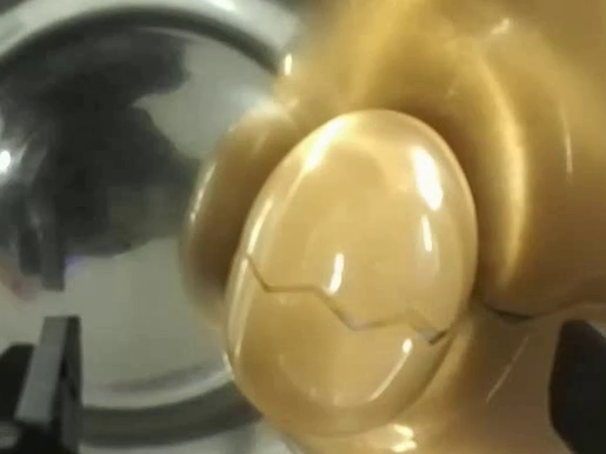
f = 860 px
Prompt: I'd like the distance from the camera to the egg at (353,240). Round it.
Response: 17 centimeters

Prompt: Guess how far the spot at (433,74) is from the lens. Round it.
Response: 17 centimeters

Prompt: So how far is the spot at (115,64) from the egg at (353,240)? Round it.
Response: 6 centimeters

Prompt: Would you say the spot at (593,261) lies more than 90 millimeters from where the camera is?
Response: yes

